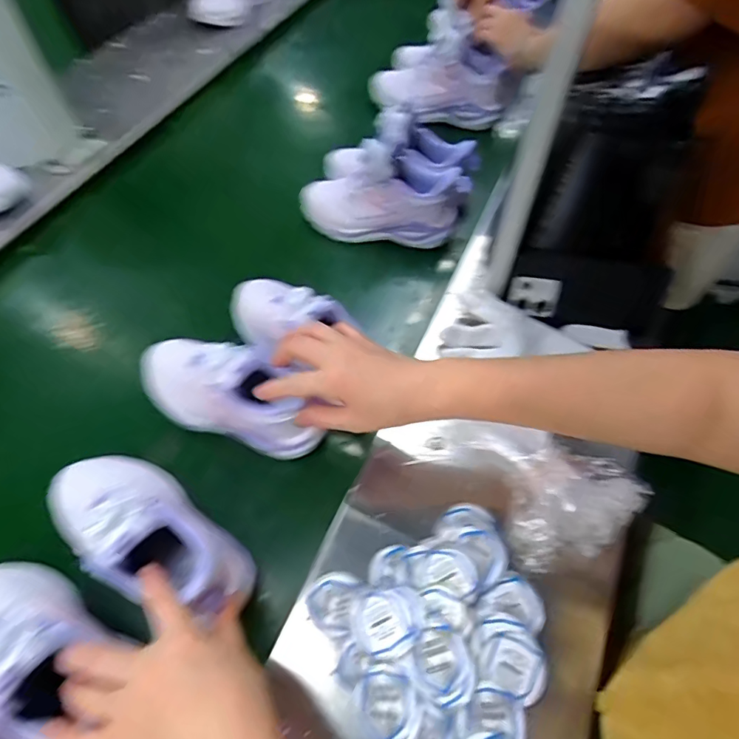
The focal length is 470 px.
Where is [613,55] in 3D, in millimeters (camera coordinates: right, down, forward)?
(331, -427, 645)

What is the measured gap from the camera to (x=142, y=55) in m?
0.887

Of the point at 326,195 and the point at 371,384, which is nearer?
the point at 371,384

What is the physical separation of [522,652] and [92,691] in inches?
11.67

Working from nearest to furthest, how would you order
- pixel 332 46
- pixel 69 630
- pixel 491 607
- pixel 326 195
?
pixel 69 630 → pixel 491 607 → pixel 326 195 → pixel 332 46

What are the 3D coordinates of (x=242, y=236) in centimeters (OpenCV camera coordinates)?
(-17.9, -18.6, 66.6)

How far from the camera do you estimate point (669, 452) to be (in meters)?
0.357

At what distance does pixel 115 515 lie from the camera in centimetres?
35.3

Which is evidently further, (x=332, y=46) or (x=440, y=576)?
(x=332, y=46)

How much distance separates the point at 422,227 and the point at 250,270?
0.247 m

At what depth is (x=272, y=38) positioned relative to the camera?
1.037m

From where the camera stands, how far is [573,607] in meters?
0.481

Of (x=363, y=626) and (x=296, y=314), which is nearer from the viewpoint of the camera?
(x=363, y=626)

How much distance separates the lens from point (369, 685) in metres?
0.360

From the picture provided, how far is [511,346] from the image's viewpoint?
0.505 m

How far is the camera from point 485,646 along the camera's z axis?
14.36 inches

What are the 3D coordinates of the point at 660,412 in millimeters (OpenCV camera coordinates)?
(209, 31, 341)

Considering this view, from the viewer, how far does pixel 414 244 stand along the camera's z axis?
647mm

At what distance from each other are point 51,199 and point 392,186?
1.612 ft

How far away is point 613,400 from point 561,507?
119 millimetres

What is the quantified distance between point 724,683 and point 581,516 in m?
0.162

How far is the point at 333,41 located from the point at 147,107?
47.1 cm

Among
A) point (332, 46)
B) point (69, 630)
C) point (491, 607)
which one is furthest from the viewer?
point (332, 46)
